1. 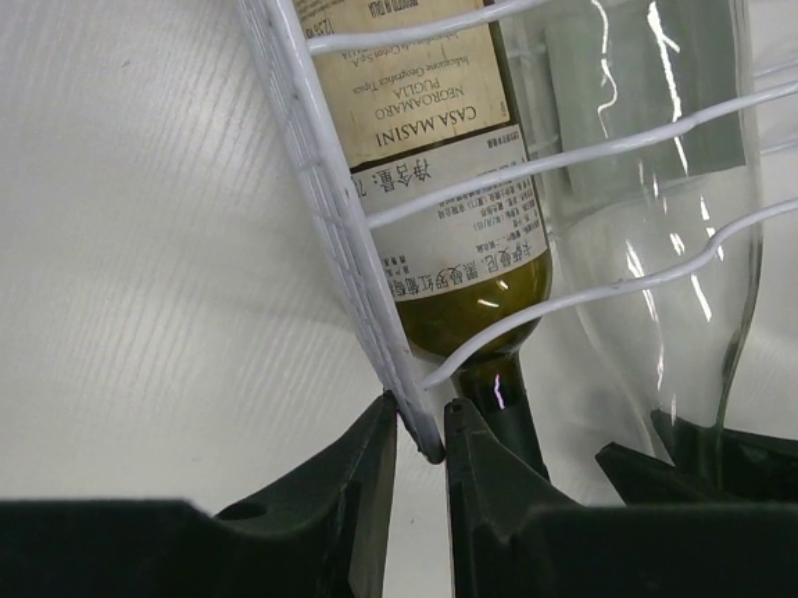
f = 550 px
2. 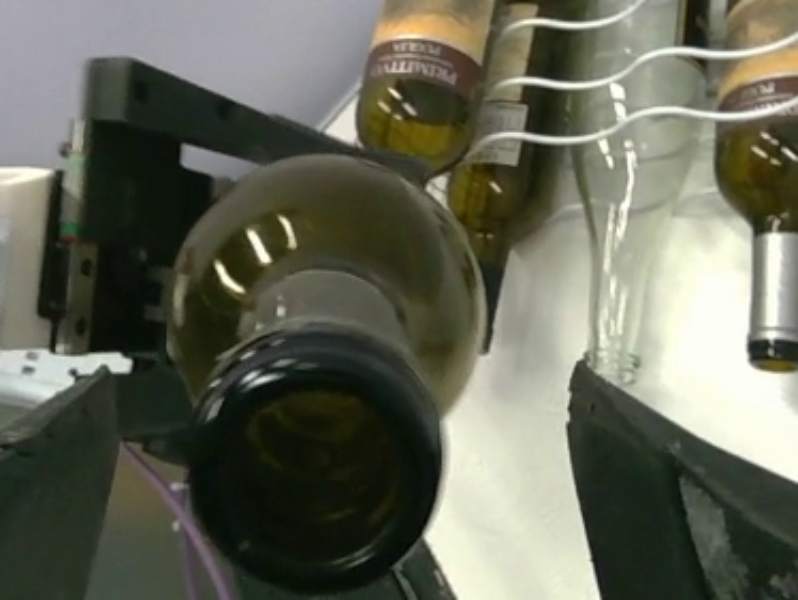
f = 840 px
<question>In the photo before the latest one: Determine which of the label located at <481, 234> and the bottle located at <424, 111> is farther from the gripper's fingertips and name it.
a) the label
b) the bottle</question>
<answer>b</answer>
